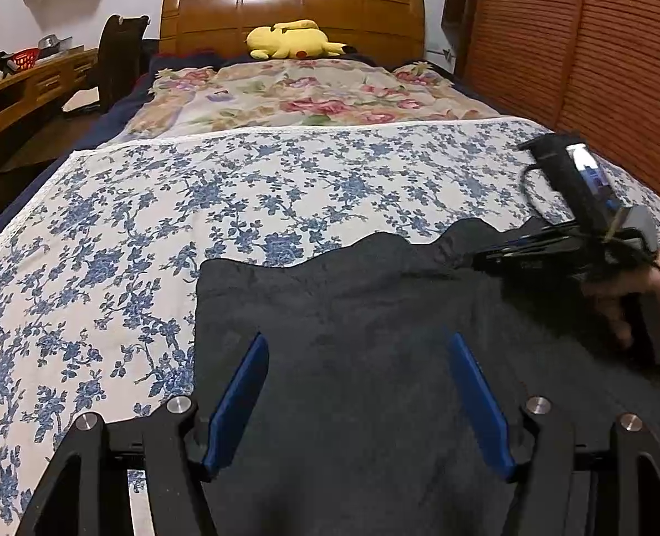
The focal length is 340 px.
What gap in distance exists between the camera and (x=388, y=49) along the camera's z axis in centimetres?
156.1

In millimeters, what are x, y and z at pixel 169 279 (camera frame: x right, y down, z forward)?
(-164, 13, 323)

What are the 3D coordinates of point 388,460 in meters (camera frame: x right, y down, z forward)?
(0.034, 0.120, 0.187)

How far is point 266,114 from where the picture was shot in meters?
0.788

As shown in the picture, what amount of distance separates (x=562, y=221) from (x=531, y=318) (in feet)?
0.990

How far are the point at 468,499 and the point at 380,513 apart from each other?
5.4cm

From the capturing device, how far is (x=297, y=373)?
243 millimetres

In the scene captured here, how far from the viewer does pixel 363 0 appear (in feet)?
4.594

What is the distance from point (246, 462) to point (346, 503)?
65mm

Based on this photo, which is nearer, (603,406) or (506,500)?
(506,500)

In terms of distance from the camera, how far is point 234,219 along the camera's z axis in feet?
1.370

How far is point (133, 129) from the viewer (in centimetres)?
72.1

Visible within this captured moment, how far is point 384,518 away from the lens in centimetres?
15.7

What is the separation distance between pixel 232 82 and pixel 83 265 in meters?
1.045

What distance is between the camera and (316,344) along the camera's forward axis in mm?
266

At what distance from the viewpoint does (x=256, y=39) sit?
1279 millimetres

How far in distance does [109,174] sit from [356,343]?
0.550m

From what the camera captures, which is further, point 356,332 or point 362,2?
point 362,2

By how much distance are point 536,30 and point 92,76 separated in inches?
76.35

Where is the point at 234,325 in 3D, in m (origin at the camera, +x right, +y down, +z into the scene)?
(-0.079, 0.048, 0.275)

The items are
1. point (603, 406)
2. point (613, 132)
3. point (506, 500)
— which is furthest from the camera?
point (613, 132)

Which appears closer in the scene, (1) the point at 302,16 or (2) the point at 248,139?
(2) the point at 248,139

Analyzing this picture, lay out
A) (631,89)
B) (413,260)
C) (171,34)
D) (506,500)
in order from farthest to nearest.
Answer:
(171,34) > (631,89) > (413,260) > (506,500)
